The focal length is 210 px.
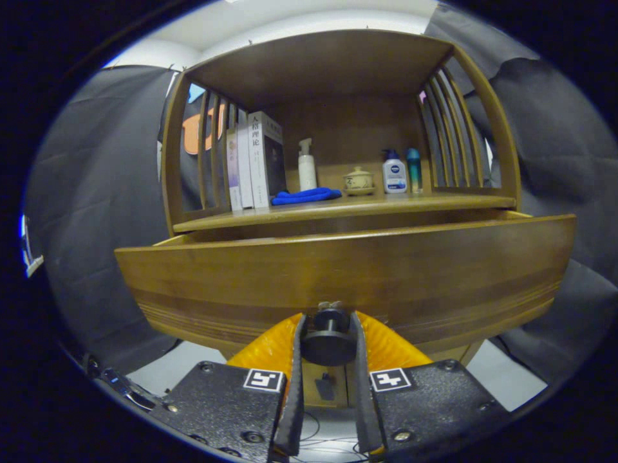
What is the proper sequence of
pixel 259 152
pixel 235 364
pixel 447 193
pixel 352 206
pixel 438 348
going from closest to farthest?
pixel 235 364 < pixel 438 348 < pixel 352 206 < pixel 447 193 < pixel 259 152

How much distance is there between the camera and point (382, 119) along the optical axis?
492mm

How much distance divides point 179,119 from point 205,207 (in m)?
0.227

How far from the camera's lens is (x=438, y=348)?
0.138 m

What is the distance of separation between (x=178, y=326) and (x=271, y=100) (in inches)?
25.83

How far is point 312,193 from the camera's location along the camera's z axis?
0.462 metres

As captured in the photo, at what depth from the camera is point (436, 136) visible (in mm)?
411

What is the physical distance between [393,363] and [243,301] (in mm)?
132

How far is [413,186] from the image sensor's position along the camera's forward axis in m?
0.507

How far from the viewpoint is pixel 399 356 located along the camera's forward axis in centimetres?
7.7

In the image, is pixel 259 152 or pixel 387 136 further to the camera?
pixel 387 136

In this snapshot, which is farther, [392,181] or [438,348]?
[392,181]

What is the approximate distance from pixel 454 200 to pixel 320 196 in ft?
0.942

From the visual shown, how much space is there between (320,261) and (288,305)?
2.05 inches

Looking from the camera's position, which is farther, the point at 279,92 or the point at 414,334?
the point at 279,92

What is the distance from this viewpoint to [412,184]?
508mm

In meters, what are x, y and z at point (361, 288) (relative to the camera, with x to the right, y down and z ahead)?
(0.037, 0.047, 0.140)

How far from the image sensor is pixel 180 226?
0.299 meters

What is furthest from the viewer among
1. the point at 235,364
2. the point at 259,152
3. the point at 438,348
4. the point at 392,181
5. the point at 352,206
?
the point at 392,181

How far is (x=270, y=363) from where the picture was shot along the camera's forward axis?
80 millimetres

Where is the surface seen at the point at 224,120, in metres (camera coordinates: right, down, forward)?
(-0.227, -0.326, 0.428)

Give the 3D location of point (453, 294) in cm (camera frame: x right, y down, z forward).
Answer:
(11.3, 5.8, 12.7)

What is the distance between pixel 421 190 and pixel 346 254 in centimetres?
49.2
